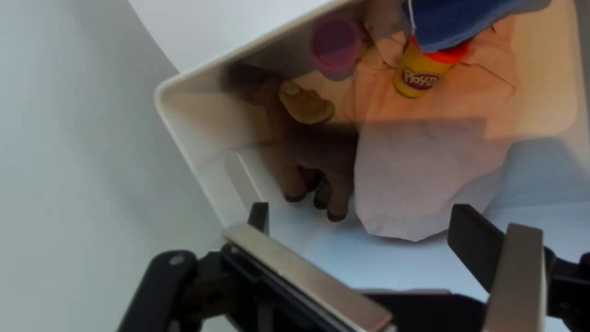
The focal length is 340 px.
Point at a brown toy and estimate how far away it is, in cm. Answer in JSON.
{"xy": [316, 145], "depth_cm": 39.6}
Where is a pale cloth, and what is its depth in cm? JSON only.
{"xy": [437, 137], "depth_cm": 33.4}
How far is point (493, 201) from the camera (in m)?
0.382
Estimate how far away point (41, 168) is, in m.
0.529
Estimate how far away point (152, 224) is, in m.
0.661
